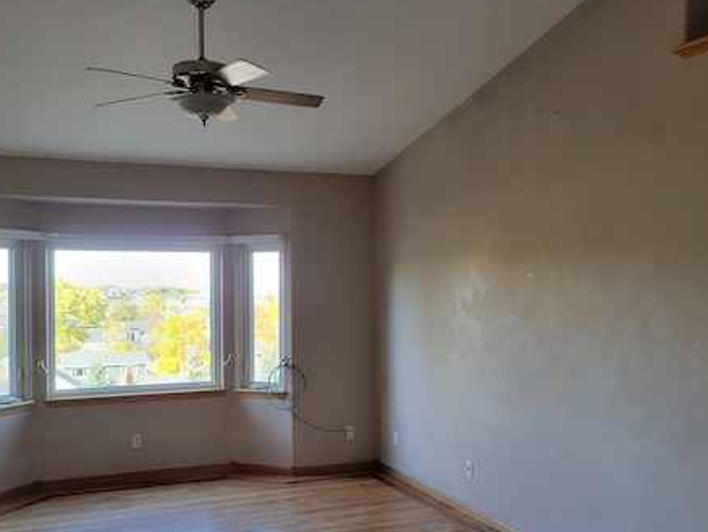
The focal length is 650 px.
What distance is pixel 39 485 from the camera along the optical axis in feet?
16.6

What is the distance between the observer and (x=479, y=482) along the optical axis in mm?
4317

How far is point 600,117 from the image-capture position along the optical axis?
340 centimetres

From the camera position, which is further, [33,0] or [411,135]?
[411,135]

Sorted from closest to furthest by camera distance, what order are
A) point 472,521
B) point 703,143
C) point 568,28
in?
point 703,143 < point 568,28 < point 472,521

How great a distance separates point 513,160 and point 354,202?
194 cm

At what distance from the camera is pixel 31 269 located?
5.12 metres

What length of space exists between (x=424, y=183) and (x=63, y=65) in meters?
2.60

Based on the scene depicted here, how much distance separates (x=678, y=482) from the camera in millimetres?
2928

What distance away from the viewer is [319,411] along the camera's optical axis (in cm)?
552

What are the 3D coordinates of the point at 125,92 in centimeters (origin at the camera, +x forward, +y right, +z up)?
(394, -138, 104)

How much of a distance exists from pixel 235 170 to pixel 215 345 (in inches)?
60.2

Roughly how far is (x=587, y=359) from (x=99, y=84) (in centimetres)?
316

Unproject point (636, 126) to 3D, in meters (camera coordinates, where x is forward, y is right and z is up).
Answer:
(3.20, 1.36, 0.67)

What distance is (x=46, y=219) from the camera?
17.0 ft

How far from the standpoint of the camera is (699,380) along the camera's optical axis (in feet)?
9.39

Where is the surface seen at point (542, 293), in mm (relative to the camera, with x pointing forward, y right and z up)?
(3782, 1086, -161)

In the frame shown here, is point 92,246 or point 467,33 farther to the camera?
point 92,246

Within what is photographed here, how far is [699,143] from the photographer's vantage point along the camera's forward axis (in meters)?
2.89

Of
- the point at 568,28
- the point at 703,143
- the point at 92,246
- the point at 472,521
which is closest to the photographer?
the point at 703,143

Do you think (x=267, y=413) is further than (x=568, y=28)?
Yes

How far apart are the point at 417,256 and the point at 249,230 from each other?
1.53 m

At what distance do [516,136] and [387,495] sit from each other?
2.79 meters
